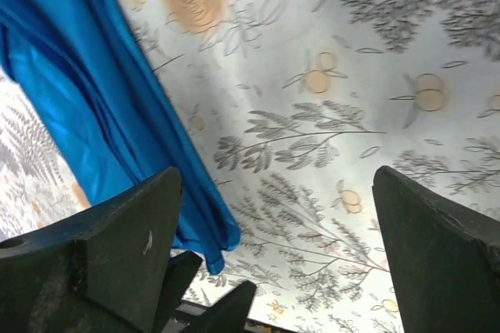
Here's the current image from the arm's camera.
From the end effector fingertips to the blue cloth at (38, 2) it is 20.5 centimeters.
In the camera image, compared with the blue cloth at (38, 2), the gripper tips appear lower.
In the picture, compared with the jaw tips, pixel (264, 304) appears lower.
